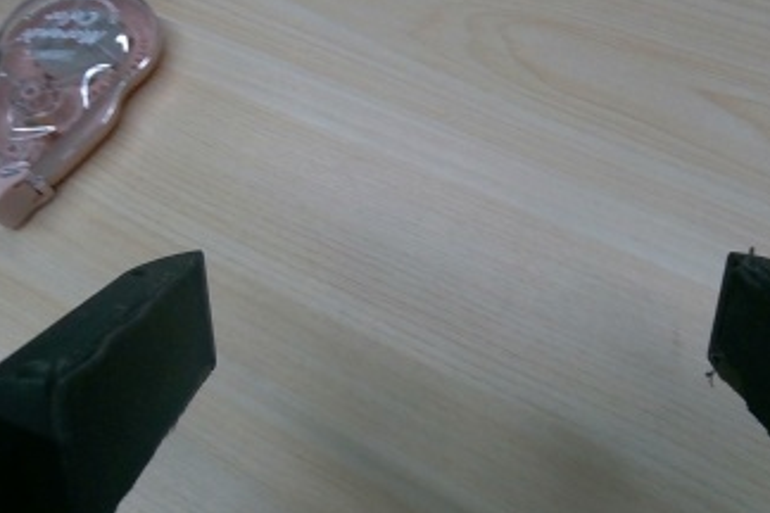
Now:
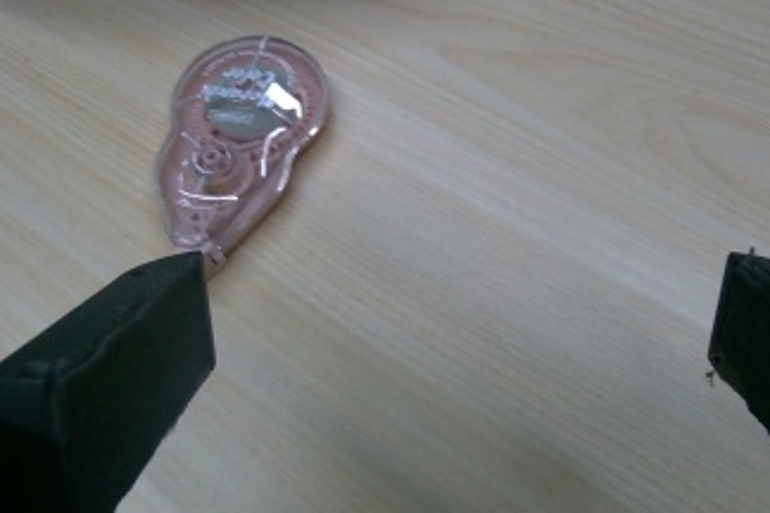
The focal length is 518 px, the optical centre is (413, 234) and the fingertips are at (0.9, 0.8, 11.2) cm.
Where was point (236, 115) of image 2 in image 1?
[57, 53]
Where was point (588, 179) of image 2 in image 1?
[411, 88]
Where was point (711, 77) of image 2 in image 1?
out of view
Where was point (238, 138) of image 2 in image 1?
[60, 75]
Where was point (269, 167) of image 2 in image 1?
[95, 100]
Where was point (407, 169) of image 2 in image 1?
[239, 95]
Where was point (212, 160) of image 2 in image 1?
[31, 95]
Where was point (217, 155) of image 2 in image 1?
[37, 91]
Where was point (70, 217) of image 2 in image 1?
out of view
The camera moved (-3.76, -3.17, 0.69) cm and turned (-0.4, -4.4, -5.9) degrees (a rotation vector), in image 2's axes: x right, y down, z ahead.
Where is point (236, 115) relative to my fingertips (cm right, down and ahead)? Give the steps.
Match in image 1: (57, 53)
Lens distortion: small
Corrected for the turn = (57, 53) rotated by (0.4, 4.4, 5.9) degrees = (131, 25)
Disparity in x = 131 - 236 = -105 px
Pixels from centre = 131 - 413 = -282 px
Depth = (focal length * move right - pixels from centre * move ahead) / disparity = (518 * (-3.76) - (-282) * 0.69) / (-105) = (-1947.68 - (-194.58)) / (-105) = -1753.1 / (-105) = 16.7 cm
Right of the camera = (x - centre x) * depth / focal length = (236 - 413) * 16.7 / 518 = -5.7 cm
Down from the camera = (y - centre y) * depth / focal length = (115 - 234) * 16.7 / 518 = -3.8 cm
From the fingertips = (right, down, depth) - fingertips = (-5.7, -3.8, 16.7) - (0.9, 0.8, 11.2) = (-6.6, -4.6, 5.5) cm
Between the fingers? no
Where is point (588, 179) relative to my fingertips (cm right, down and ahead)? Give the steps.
Match in image 1: (411, 88)
Lens distortion: small
Corrected for the turn = (411, 88) rotated by (0.4, 4.4, 5.9) degrees = (466, 86)
Disparity in x = 466 - 588 = -122 px
Pixels from centre = 466 - 413 = 53 px
Depth = (focal length * move right - pixels from centre * move ahead) / disparity = (518 * (-3.76) - 53 * 0.69) / (-122) = (-1947.68 - 36.57) / (-122) = -1984.25 / (-122) = 16.3 cm
Right of the camera = (x - centre x) * depth / focal length = (588 - 413) * 16.3 / 518 = 5.5 cm
Down from the camera = (y - centre y) * depth / focal length = (179 - 234) * 16.3 / 518 = -1.7 cm
From the fingertips = (right, down, depth) - fingertips = (5.5, -1.7, 16.3) - (0.9, 0.8, 11.2) = (4.6, -2.5, 5.1) cm
Between the fingers? no
